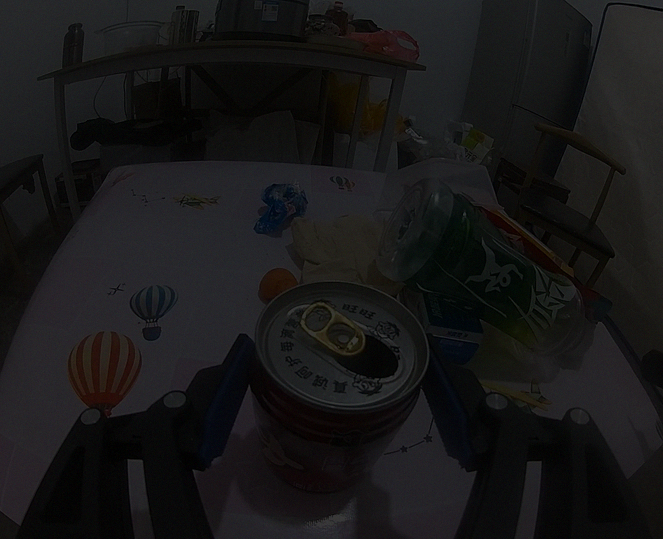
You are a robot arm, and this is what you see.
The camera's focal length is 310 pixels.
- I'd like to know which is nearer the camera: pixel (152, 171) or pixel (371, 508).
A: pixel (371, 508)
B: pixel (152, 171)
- A
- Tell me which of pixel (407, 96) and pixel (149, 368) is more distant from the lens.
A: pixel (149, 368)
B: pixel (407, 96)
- B
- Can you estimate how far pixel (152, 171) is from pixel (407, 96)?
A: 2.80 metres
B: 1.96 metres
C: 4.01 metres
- B
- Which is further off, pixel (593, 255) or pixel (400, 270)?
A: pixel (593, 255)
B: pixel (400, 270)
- A
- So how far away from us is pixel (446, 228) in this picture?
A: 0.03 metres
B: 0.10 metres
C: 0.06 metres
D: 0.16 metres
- D
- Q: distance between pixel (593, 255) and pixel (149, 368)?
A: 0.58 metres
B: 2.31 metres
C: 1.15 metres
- C
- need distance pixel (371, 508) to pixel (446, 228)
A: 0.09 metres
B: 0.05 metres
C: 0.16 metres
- C
